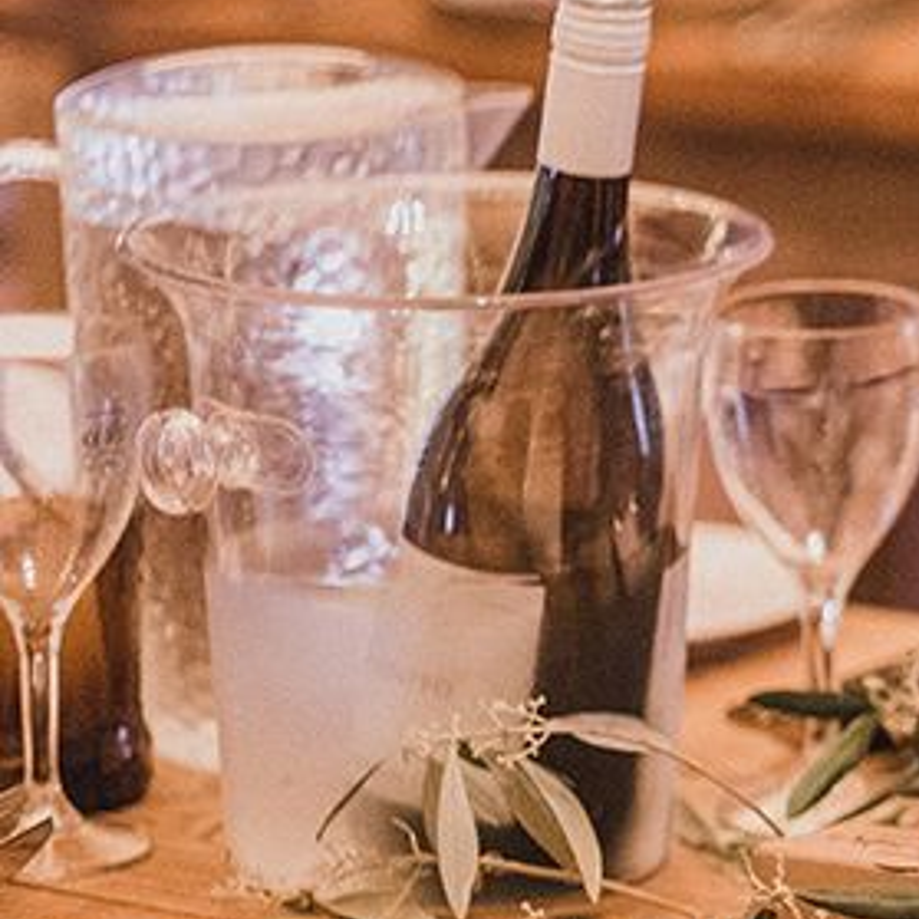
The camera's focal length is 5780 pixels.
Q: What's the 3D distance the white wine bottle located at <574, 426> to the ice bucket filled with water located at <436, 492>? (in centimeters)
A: Measured in 3D, the distance from the white wine bottle located at <574, 426> to the ice bucket filled with water located at <436, 492> is 4.9 centimeters.
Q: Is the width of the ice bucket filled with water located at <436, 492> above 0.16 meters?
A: yes
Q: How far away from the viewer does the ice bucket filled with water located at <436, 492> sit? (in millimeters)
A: The ice bucket filled with water located at <436, 492> is at a depth of 1871 millimeters.
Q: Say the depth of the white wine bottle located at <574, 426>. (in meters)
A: The z-distance from the camera to the white wine bottle located at <574, 426> is 1.872 meters.
